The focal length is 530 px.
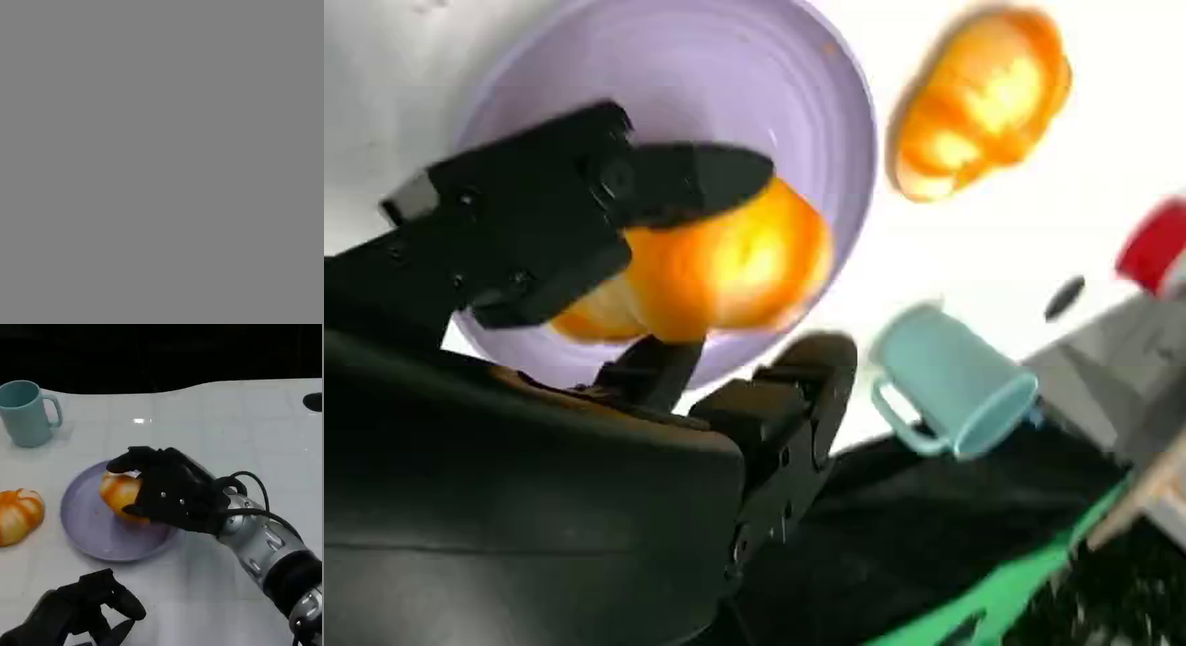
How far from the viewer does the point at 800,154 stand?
25.1cm

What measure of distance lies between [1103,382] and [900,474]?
140.0cm

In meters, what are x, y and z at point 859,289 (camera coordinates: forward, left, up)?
(0.351, -0.069, 0.026)

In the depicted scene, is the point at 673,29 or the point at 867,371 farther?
the point at 867,371

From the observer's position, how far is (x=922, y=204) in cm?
33.1

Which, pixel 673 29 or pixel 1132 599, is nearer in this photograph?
pixel 673 29

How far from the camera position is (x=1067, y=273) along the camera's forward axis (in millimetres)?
514

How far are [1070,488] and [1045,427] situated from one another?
0.401 ft

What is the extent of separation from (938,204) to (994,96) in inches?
3.71

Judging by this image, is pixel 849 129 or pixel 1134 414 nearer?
pixel 849 129

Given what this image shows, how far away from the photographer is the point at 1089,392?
191.9 cm

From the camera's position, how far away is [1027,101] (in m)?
0.256

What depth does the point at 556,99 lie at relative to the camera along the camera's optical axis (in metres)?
0.179

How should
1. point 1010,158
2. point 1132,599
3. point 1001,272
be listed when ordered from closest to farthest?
point 1010,158 < point 1001,272 < point 1132,599

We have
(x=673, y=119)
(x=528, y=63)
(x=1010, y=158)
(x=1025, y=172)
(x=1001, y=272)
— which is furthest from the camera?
(x=1001, y=272)

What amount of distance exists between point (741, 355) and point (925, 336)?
162mm

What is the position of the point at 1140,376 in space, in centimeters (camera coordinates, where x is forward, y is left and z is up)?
(174.9, -129.1, -16.6)

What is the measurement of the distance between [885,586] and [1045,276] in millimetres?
500

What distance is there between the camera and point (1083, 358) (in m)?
1.910

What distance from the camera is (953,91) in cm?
25.5

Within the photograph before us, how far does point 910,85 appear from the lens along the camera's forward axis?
269 millimetres

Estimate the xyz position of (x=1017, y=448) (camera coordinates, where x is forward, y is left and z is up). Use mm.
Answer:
(922, -460, -213)

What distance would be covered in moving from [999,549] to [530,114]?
34.22 inches
